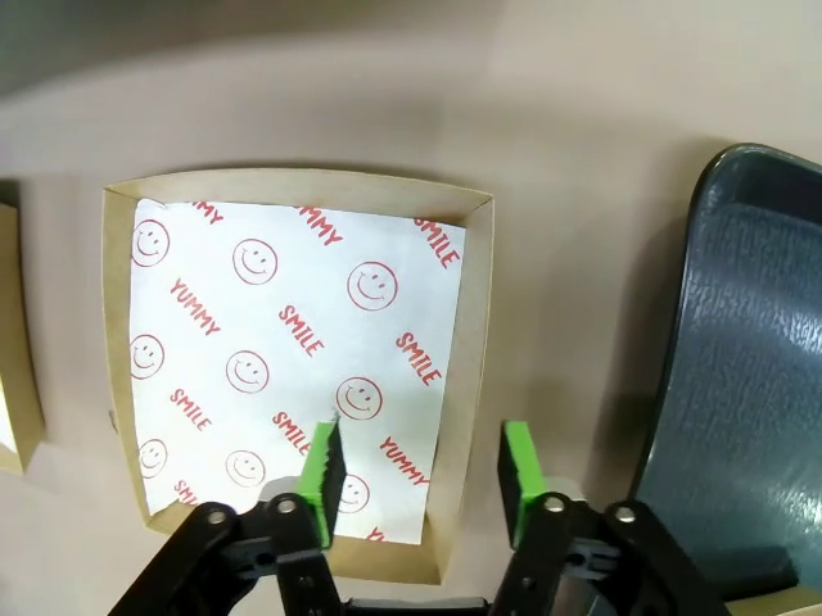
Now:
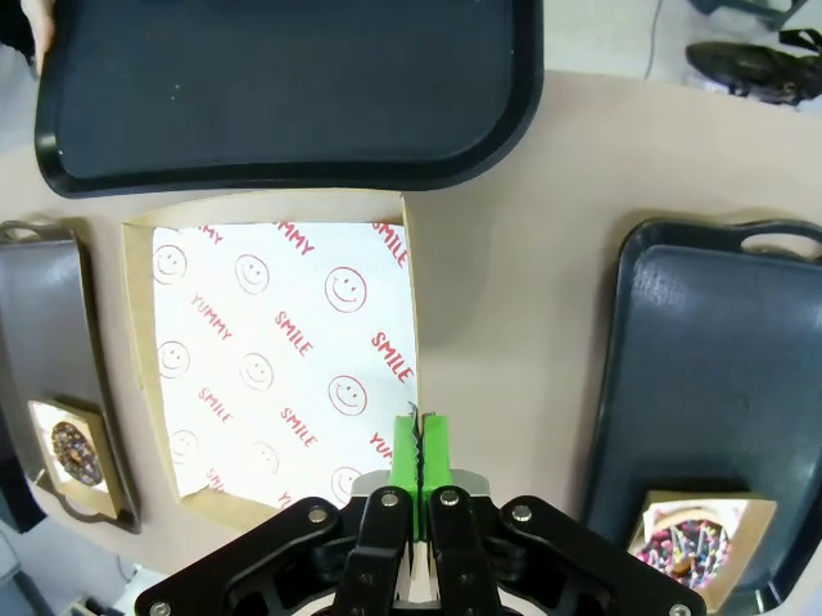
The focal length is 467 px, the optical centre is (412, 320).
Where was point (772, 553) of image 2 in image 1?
out of view
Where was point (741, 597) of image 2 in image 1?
out of view
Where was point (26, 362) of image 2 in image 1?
out of view
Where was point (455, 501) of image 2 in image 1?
on the gripper
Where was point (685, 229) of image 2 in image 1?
[792, 173]
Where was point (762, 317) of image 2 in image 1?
out of view
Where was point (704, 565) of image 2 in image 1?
out of view
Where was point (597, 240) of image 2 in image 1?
[634, 185]
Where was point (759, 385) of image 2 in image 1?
out of view
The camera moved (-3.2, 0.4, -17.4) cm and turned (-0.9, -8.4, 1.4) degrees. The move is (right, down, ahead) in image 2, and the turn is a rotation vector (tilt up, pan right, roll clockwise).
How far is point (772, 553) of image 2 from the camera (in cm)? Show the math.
In image 1: out of view, so can't triangulate
Depth by eye: about 33.6 cm
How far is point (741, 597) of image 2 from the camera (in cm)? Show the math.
In image 1: out of view, so can't triangulate
Depth by eye: about 35.1 cm
